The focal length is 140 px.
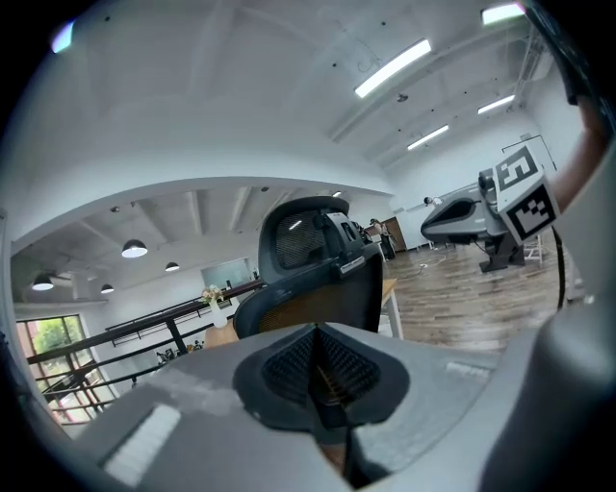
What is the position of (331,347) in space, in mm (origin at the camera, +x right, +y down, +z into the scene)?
(14, 65, 83)

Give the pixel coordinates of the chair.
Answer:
(318,270)

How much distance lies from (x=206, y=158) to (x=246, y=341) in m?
1.955

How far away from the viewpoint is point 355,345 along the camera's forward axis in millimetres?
69

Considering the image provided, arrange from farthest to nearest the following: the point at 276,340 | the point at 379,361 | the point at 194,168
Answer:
the point at 194,168
the point at 276,340
the point at 379,361

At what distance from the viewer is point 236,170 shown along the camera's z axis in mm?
1484

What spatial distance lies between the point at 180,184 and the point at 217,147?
610 millimetres

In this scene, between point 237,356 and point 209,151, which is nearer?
point 237,356

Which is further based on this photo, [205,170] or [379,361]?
[205,170]

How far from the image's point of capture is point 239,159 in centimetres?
150.6

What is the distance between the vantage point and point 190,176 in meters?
1.163

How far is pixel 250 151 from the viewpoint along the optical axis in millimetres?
1596

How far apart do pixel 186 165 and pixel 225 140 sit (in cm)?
57.9

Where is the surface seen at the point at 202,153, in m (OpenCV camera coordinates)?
(-1.206, -1.064, 1.231)

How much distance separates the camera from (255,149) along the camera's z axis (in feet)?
5.359

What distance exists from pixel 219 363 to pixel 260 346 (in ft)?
0.077

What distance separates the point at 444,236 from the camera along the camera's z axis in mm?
161

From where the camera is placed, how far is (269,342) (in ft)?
0.241
